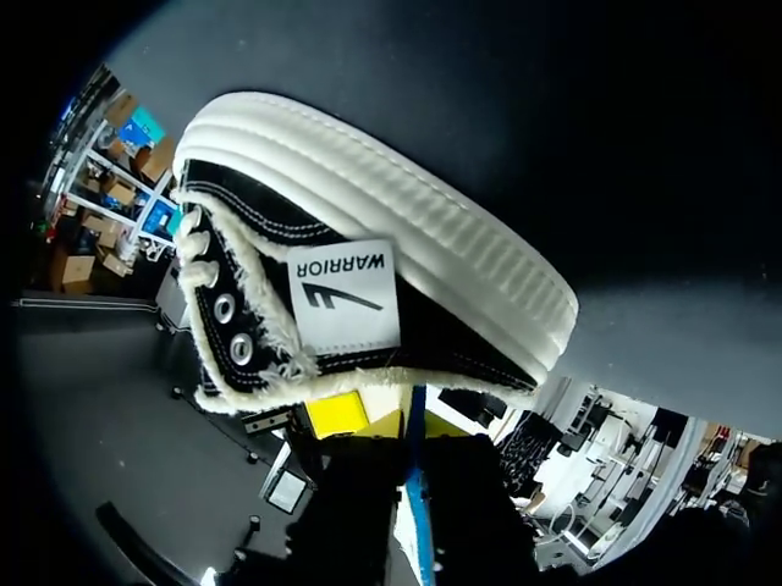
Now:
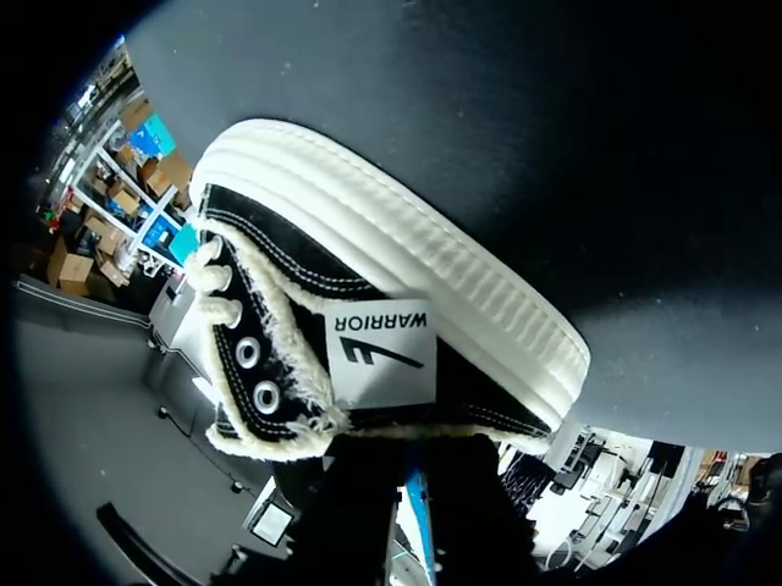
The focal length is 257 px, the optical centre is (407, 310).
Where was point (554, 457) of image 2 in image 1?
[561, 417]
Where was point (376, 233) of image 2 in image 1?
[334, 179]
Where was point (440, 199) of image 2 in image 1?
[397, 139]
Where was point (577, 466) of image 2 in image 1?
[583, 428]
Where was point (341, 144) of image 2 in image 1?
[306, 104]
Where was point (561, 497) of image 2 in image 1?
[568, 459]
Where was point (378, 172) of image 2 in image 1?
[340, 124]
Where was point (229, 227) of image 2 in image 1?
[205, 195]
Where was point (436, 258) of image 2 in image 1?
[395, 197]
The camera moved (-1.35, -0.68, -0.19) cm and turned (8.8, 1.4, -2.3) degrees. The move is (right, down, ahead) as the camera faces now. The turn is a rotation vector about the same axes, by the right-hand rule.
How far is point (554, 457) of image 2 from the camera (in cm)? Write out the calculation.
Match in image 1: (561, 417)
Lens distortion: too large to triangulate
Depth ≈ 132.4 cm
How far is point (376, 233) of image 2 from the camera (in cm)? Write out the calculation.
Match in image 1: (334, 179)
Lens distortion: too large to triangulate
Depth ≈ 7.8 cm
